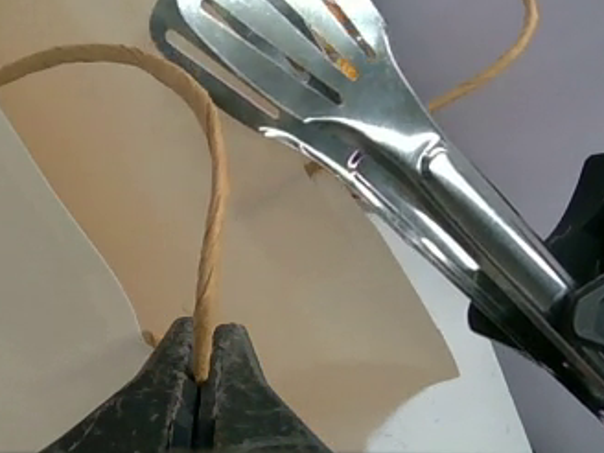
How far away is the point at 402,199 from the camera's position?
0.223 meters

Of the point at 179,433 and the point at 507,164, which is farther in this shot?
the point at 507,164

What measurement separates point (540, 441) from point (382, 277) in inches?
27.94

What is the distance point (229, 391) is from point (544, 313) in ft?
0.537

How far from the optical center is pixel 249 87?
0.688ft

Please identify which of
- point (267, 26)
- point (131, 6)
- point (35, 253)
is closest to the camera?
point (35, 253)

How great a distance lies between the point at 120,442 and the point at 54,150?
0.851 ft

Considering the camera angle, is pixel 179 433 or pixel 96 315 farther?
pixel 96 315

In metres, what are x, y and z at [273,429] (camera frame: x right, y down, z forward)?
(-0.004, 0.025, 0.089)

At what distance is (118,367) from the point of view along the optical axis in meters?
0.193

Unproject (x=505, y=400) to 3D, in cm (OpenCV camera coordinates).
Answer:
(23.2, 20.0, 84.4)

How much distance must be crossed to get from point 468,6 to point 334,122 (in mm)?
724

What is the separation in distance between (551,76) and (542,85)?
13 millimetres

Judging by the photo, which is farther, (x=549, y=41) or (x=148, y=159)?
(x=549, y=41)

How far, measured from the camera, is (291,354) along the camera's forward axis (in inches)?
11.36

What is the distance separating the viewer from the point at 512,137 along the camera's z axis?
86.2 centimetres

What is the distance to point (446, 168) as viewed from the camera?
8.49 inches

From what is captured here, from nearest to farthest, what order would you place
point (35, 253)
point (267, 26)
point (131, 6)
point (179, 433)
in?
1. point (179, 433)
2. point (35, 253)
3. point (267, 26)
4. point (131, 6)

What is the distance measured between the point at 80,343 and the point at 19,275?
0.025m

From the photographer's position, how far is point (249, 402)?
99 mm

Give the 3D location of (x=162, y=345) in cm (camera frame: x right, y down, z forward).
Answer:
(-2.5, 2.1, 12.7)

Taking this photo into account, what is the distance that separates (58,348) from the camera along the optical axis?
19.9 cm

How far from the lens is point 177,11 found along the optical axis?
0.204 meters
